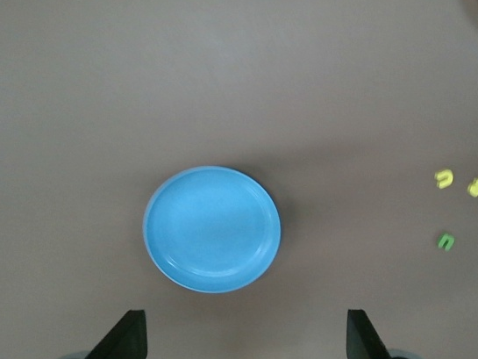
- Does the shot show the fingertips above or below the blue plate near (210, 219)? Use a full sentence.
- In the shot, the fingertips are below the blue plate near (210, 219).
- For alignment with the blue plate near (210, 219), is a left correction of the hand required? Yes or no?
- Yes.
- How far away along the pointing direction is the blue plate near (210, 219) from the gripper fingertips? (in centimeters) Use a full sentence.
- In the pointing direction, the distance still to close between the jaws and the blue plate near (210, 219) is 35 cm.
